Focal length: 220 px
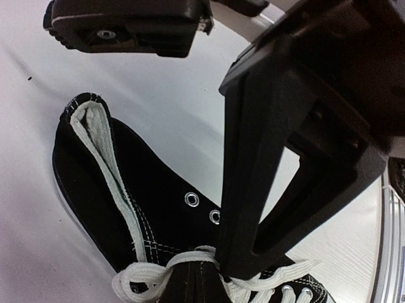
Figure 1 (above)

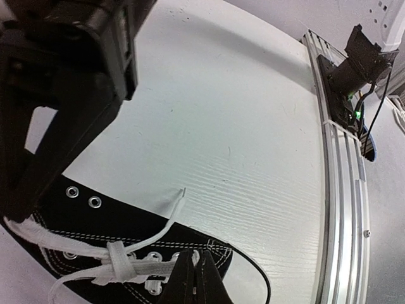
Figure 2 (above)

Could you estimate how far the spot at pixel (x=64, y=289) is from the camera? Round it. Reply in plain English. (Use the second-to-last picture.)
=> I'd say 0.10 m.
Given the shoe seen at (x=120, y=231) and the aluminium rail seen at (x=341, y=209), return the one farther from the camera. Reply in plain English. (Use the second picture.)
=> Probably the aluminium rail.
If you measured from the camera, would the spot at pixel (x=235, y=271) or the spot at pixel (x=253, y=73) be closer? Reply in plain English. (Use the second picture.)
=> The spot at pixel (x=235, y=271), it seems.
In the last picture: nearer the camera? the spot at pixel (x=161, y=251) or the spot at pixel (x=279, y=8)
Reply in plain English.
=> It looks like the spot at pixel (x=161, y=251) is nearer.
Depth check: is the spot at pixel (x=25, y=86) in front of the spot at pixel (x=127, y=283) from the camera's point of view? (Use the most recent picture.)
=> Yes.
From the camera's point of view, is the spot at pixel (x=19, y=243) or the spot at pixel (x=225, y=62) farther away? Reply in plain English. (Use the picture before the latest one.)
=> My answer is the spot at pixel (x=225, y=62).
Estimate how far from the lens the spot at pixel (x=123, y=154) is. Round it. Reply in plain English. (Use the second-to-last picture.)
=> I'd estimate 0.12 m.
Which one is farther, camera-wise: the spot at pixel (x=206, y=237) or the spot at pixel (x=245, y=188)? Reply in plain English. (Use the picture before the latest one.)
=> The spot at pixel (x=206, y=237) is farther.
